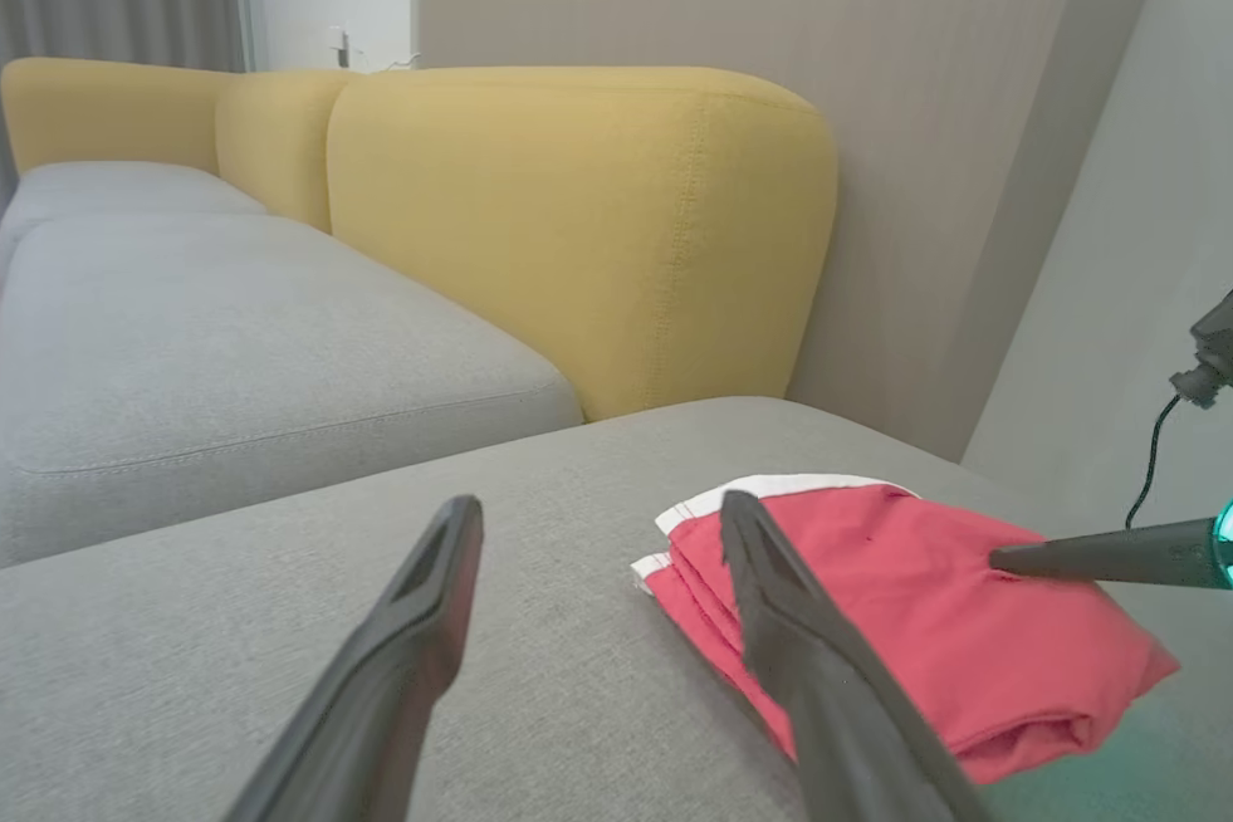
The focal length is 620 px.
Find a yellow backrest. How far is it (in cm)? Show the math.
Pixel: (600, 197)
Endpoints: (581, 68), (581, 405)
Apparent span = 405 - 68 = 337 px
Real span ≈ 42.3 cm
Depth = focal length * real span / apparent span = 620 * 42.3 / 337 = 77.8 cm
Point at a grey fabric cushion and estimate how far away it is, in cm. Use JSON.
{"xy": [230, 371], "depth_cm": 57.0}
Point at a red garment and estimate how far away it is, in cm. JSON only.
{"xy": [1024, 660], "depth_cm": 22.5}
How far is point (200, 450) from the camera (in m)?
0.50
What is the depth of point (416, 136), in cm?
103.0
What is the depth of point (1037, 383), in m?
0.89
